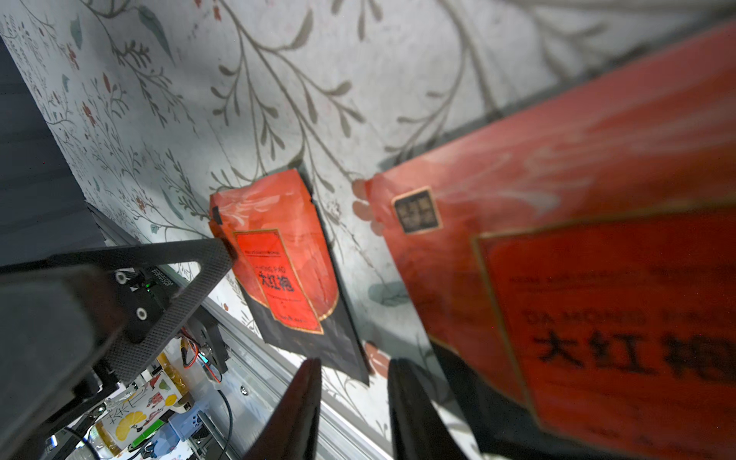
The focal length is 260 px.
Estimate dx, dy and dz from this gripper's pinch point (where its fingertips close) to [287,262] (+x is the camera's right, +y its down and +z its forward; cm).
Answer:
(-3.0, -3.6, 1.4)

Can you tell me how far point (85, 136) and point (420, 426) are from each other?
0.361 m

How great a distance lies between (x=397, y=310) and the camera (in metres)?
0.085

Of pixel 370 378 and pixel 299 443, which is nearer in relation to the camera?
pixel 299 443

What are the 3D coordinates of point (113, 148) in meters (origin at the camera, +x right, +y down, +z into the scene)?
(-0.199, -0.059, 0.211)

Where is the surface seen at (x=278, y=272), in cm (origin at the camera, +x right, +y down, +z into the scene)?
(-3.5, 2.0, 11.6)

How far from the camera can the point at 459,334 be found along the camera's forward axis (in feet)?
0.219

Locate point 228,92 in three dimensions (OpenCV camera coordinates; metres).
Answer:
(-0.047, -0.045, 0.094)

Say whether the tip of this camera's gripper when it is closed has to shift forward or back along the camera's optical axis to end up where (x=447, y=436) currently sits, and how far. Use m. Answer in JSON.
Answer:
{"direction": "back", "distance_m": 0.035}

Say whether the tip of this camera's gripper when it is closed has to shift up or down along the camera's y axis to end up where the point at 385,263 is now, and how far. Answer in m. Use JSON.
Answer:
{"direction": "up", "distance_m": 0.039}

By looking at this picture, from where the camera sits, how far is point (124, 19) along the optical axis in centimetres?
11.9

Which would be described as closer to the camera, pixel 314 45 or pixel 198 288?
pixel 314 45

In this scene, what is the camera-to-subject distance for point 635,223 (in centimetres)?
3.9

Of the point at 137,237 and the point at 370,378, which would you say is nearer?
the point at 370,378

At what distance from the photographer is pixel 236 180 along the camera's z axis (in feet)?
0.376

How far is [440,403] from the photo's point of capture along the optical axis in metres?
0.091

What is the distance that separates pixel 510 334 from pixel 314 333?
8.8cm

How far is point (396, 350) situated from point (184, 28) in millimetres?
135

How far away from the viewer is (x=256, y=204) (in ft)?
0.349

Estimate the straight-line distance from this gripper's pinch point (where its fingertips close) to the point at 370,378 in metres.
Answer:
0.021

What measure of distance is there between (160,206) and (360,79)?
0.664 feet

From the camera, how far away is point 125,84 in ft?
0.481

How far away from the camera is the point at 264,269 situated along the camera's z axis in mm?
123

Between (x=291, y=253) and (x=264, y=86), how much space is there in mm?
57

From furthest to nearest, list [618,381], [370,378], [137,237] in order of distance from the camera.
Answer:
[137,237] > [370,378] > [618,381]

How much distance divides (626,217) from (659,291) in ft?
0.040

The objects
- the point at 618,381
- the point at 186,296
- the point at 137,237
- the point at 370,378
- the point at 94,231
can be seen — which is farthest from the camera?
the point at 94,231
